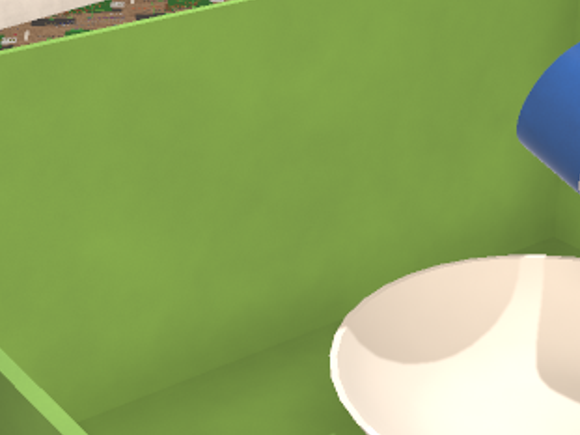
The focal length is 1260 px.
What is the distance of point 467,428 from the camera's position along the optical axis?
1.724 feet

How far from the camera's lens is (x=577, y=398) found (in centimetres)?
54.5

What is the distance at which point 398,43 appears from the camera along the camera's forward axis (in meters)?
0.573

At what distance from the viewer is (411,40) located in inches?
22.71

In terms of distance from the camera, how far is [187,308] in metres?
0.553

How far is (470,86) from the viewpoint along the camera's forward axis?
2.005 feet

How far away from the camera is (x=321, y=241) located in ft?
1.929
